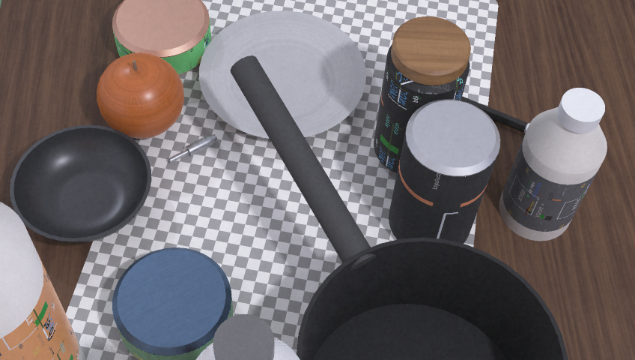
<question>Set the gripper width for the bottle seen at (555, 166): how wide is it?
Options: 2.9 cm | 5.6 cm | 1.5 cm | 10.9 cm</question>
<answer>5.6 cm</answer>
